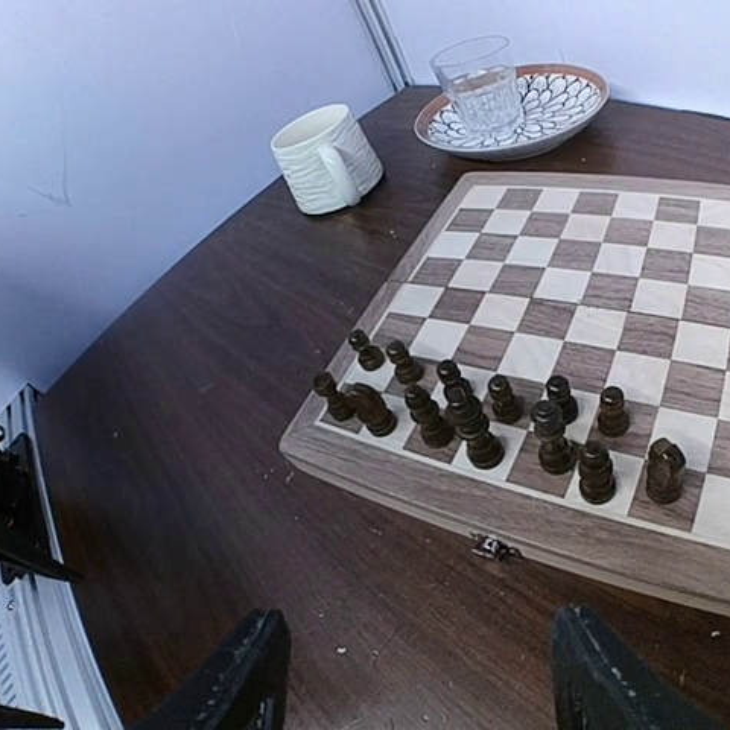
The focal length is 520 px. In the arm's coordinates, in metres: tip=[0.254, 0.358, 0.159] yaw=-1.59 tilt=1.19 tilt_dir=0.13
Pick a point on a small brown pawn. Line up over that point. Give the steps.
Small brown pawn: at (612, 417)
Going straight down, the gripper lands at: (534, 695)
Gap right in the picture ≈ 0.058 m
Gap up in the picture ≈ 0.114 m
Picture right, in the arm's axes = (cos(yaw), sin(yaw)) = (cos(-1.59), sin(-1.59)) = (-0.019, -1.000)
Picture up, in the arm's axes = (-sin(yaw), cos(yaw)) = (1.000, -0.019)
Move = gap right × picture right + gap up × picture up = 0.058 × (-0.019, -1.000) + 0.114 × (1.000, -0.019) = (0.113, -0.060) m
Goal = tip + move = (0.254, 0.358) + (0.113, -0.060) = (0.367, 0.298) m
Distance to move = √(0.113² + (-0.060)²) = 0.128 m
Lined up before the move (within 0.02 m)? 0.128 ≥ 0.02, so no
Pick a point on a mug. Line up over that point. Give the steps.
Mug: at (324, 155)
Going straight down, the gripper lands at: (534, 695)
Gap right in the picture ≈ -0.109 m
Gap up in the picture ≈ 0.424 m
Picture right, in the arm's axes = (cos(yaw), sin(yaw)) = (cos(-1.59), sin(-1.59)) = (-0.019, -1.000)
Picture up, in the arm's axes = (-sin(yaw), cos(yaw)) = (1.000, -0.019)
Move = gap right × picture right + gap up × picture up = -0.109 × (-0.019, -1.000) + 0.424 × (1.000, -0.019) = (0.426, 0.101) m
Goal = tip + move = (0.254, 0.358) + (0.426, 0.101) = (0.680, 0.459) m
Distance to move = √(0.426² + 0.101²) = 0.438 m
Lined up before the move (within 0.02 m)? 0.438 ≥ 0.02, so no
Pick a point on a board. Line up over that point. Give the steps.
Board: at (663, 289)
Going straight down, the gripper lands at: (534, 695)
Gap right in the picture ≈ 0.112 m
Gap up in the picture ≈ 0.197 m
Picture right, in the arm's axes = (cos(yaw), sin(yaw)) = (cos(-1.59), sin(-1.59)) = (-0.019, -1.000)
Picture up, in the arm's axes = (-sin(yaw), cos(yaw)) = (1.000, -0.019)
Move = gap right × picture right + gap up × picture up = 0.112 × (-0.019, -1.000) + 0.197 × (1.000, -0.019) = (0.195, -0.116) m
Goal = tip + move = (0.254, 0.358) + (0.195, -0.116) = (0.449, 0.242) m
Distance to move = √(0.195² + (-0.116)²) = 0.227 m
Lined up before the move (within 0.02 m)? 0.227 ≥ 0.02, so no
